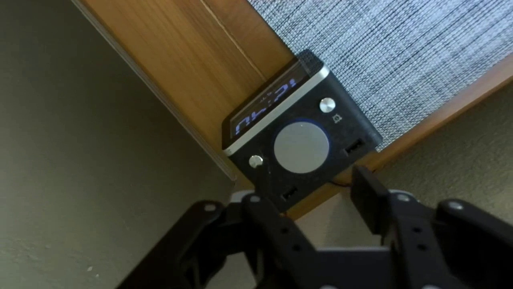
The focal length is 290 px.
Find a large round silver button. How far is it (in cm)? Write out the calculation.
Pixel: (301, 143)
Edges: (273, 147), (329, 147)
Size in the image = 329 − 273 = 56 px
Physical size ≈ 3.9 cm
Distance = focal length × physical size / size in the image = 290 × 3.9 / 56 = 20.2 cm
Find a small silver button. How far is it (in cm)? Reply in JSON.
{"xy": [326, 104], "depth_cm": 20.1}
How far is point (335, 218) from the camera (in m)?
0.388
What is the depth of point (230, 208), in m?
0.127
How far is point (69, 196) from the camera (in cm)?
40.8
